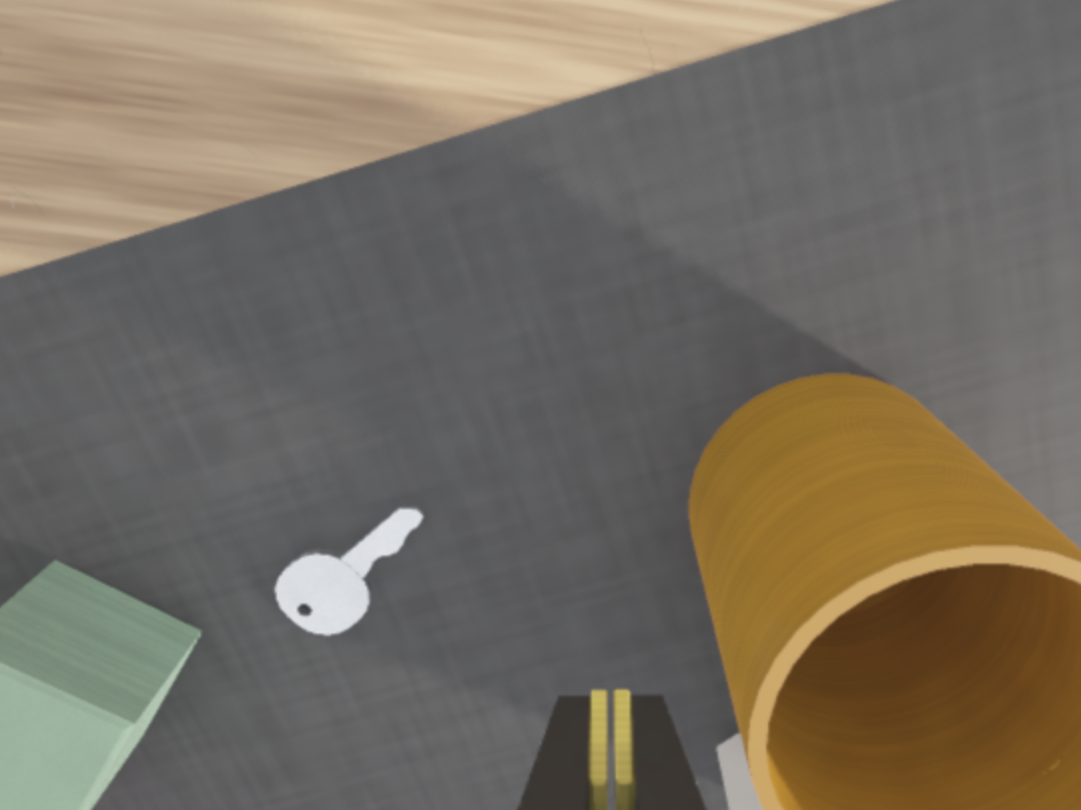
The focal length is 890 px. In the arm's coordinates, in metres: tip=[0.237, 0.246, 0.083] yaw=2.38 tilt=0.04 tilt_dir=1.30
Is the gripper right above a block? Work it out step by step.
Block: pixel (63, 694)
Where the gripper would land: (597, 406)
Gap right in the picture ≈ -0.119 m
Gap up in the picture ≈ -0.052 m
Picture right, in the arm's axes = (cos(yaw), sin(yaw)) = (cos(2.38), sin(2.38)) = (-0.724, 0.690)
Picture up, in the arm's axes = (-sin(yaw), cos(yaw)) = (-0.690, -0.724)
Move = gap right × picture right + gap up × picture up = -0.119 × (-0.724, 0.690) + (-0.052) × (-0.690, -0.724) = (0.122, -0.044) m
Goal = tip + move = (0.237, 0.246) + (0.122, -0.044) = (0.359, 0.202) m
Distance to move = √(0.122² + (-0.044)²) = 0.130 m
Lined up (within 0.02 m)? 0.130 ≥ 0.02, so no
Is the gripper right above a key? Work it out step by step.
Key: pixel (339, 576)
Where the gripper would land: (597, 406)
Gap right in the picture ≈ -0.067 m
Gap up in the picture ≈ -0.044 m
Picture right, in the arm's axes = (cos(yaw), sin(yaw)) = (cos(2.38), sin(2.38)) = (-0.724, 0.690)
Picture up, in the arm's axes = (-sin(yaw), cos(yaw)) = (-0.690, -0.724)
Move = gap right × picture right + gap up × picture up = -0.067 × (-0.724, 0.690) + (-0.044) × (-0.690, -0.724) = (0.079, -0.014) m
Goal = tip + move = (0.237, 0.246) + (0.079, -0.014) = (0.316, 0.232) m
Distance to move = √(0.079² + (-0.014)²) = 0.080 m
Lined up (within 0.02 m)? 0.080 ≥ 0.02, so no
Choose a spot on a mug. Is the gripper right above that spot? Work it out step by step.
Mug: pixel (931, 670)
Where the gripper would land: (597, 406)
Gap right in the picture ≈ 0.076 m
Gap up in the picture ≈ -0.053 m
Picture right, in the arm's axes = (cos(yaw), sin(yaw)) = (cos(2.38), sin(2.38)) = (-0.724, 0.690)
Picture up, in the arm's axes = (-sin(yaw), cos(yaw)) = (-0.690, -0.724)
Move = gap right × picture right + gap up × picture up = 0.076 × (-0.724, 0.690) + (-0.053) × (-0.690, -0.724) = (-0.018, 0.091) m
Goal = tip + move = (0.237, 0.246) + (-0.018, 0.091) = (0.219, 0.337) m
Distance to move = √((-0.018)² + 0.091²) = 0.093 m
Lined up (within 0.02 m)? 0.093 ≥ 0.02, so no
